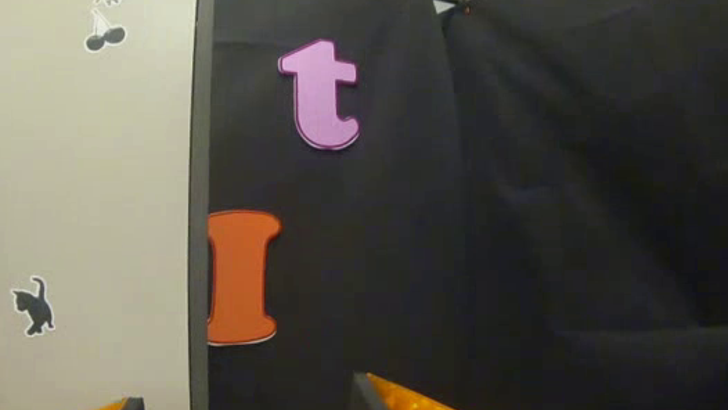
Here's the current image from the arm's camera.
Operator: How far does the camera sit from the cabinet at [68, 248]? Tell me briefly.
Robot: 31.7 cm, roughly.
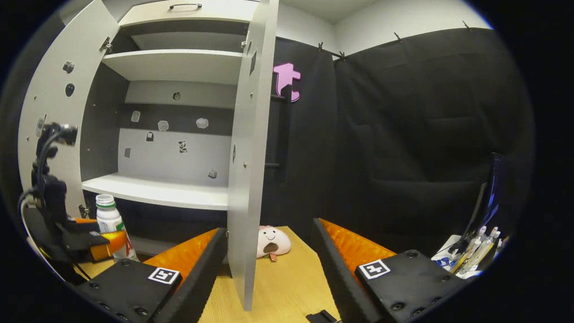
Operator: How far does the camera sit from the small plush toy at [272, 241]? Tell me briefly.
Robot: 68.3 cm, roughly.
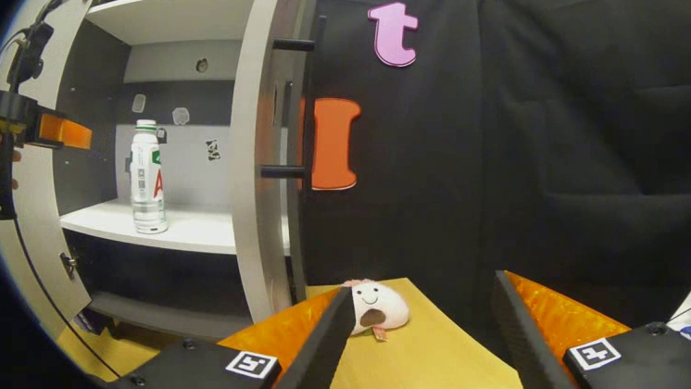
Operator: How far does the camera sit from the small round plush toy at [380, 306]? Tell me briefly.
Robot: 67.8 cm, roughly.
